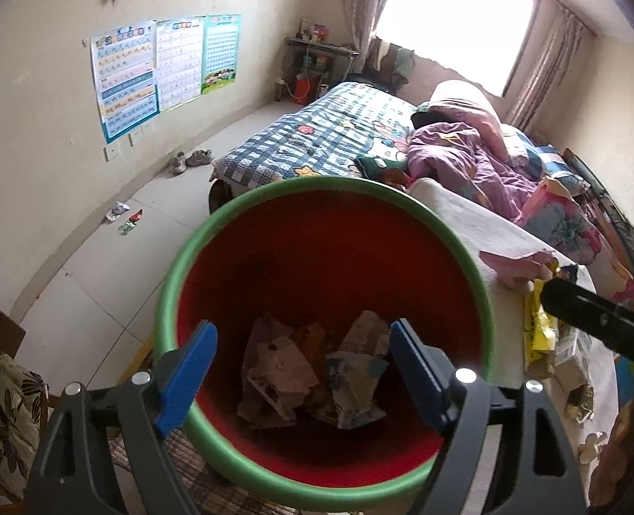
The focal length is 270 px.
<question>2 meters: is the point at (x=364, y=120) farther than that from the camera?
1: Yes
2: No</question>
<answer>2</answer>
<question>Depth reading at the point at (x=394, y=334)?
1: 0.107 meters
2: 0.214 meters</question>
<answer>1</answer>
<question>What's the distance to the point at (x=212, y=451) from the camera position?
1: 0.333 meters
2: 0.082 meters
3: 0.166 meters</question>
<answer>2</answer>
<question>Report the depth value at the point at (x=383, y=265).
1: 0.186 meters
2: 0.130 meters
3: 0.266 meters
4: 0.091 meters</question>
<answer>3</answer>
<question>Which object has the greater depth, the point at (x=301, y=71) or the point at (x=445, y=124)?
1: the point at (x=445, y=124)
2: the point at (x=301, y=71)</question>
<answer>2</answer>
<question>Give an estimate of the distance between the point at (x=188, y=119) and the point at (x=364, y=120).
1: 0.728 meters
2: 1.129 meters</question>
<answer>2</answer>
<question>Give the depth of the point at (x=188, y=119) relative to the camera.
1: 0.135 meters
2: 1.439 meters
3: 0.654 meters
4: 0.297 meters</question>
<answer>2</answer>
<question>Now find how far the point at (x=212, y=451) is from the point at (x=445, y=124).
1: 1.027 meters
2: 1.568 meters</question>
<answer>2</answer>
